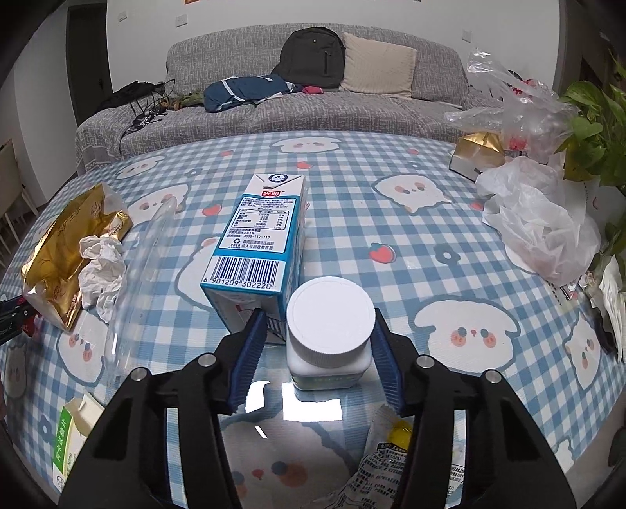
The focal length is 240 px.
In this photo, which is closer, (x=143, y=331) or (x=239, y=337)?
(x=239, y=337)

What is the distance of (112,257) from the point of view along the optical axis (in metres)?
0.154

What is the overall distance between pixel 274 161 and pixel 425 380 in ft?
1.107

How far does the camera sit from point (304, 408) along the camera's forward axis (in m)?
0.125

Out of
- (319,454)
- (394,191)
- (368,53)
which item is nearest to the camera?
(319,454)

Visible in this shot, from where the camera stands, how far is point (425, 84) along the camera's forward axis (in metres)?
1.095

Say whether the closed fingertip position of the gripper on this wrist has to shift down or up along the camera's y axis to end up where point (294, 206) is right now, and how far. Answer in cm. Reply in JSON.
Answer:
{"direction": "up", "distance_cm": 6.7}

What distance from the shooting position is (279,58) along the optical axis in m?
1.001

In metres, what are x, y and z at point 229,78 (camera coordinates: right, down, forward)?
(-0.449, -0.889, 0.916)

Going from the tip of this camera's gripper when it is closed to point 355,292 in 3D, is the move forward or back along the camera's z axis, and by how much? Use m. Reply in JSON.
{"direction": "back", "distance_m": 0.029}

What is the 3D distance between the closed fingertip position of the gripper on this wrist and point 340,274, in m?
0.071

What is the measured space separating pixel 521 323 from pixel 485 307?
47 millimetres

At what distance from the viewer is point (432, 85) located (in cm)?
110.0

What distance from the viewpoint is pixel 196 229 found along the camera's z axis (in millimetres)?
229

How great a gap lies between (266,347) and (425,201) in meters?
0.247

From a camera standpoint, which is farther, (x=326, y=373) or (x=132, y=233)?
(x=132, y=233)

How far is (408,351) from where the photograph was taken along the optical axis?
0.262 feet

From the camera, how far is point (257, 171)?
1.020 ft

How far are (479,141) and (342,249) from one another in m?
0.303

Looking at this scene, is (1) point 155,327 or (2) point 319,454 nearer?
(2) point 319,454

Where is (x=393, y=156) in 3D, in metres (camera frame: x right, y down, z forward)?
(0.124, -0.165, 0.366)

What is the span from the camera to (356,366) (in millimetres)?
97

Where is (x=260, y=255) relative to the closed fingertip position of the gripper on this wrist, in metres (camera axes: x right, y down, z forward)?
(-0.031, -0.036, -0.009)

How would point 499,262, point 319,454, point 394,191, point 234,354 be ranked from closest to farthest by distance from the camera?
point 234,354
point 319,454
point 499,262
point 394,191

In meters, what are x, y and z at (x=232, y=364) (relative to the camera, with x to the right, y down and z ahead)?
(-0.029, 0.037, 0.073)

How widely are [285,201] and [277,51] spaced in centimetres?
139.6

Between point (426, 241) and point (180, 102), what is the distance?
133.1 centimetres
